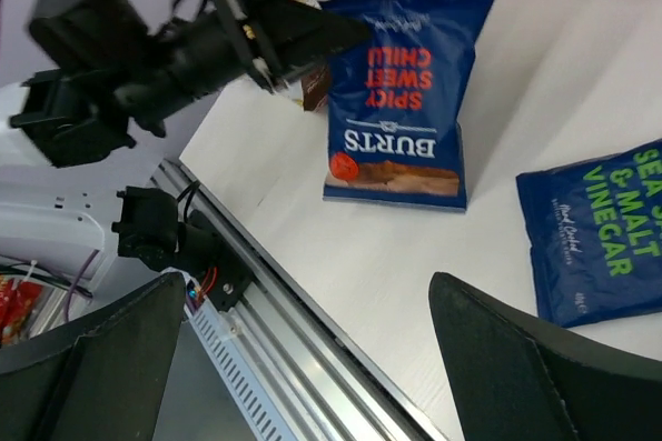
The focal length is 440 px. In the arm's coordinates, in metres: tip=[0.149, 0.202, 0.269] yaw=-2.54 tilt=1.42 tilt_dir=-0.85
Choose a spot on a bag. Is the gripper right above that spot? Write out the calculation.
Bag: pixel (398, 86)
Spot straight below the gripper: (525, 380)
Gap right in the image ≈ -0.016 m
Gap up in the image ≈ 0.219 m
Image right, in the arm's axes = (cos(yaw), sin(yaw)) = (cos(-2.54), sin(-2.54)) = (-0.824, -0.566)
Image up, in the arm's axes = (-sin(yaw), cos(yaw)) = (0.566, -0.824)
Move = gap right * image right + gap up * image up = -0.016 * (-0.824, -0.566) + 0.219 * (0.566, -0.824) = (0.137, -0.171) m
Target = tip + move = (0.149, 0.202) + (0.137, -0.171) = (0.286, 0.031) m
Distance to move = sqrt(0.137^2 + (-0.171)^2) = 0.219 m
Lined up (within 0.02 m)? 0.219 >= 0.02, so no
